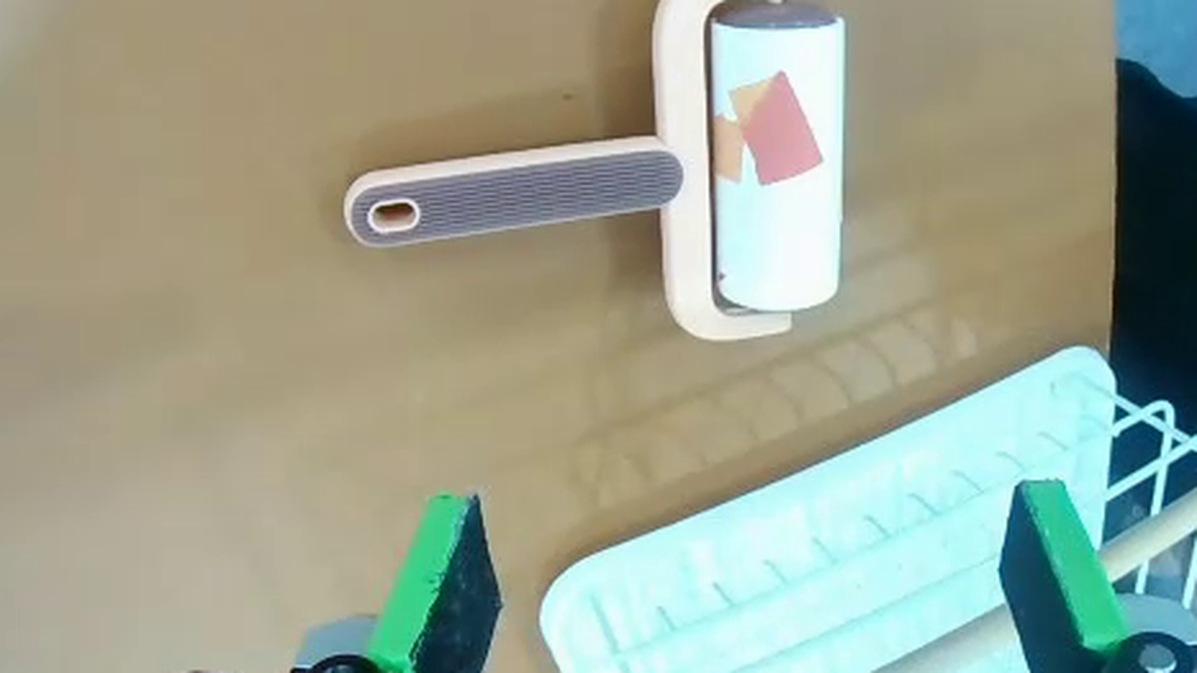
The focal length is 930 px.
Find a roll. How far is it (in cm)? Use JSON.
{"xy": [774, 47], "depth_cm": 28.2}
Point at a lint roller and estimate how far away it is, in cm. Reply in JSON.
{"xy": [741, 163], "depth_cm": 30.1}
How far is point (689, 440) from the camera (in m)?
0.384
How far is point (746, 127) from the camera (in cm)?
29.5
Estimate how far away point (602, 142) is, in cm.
30.1
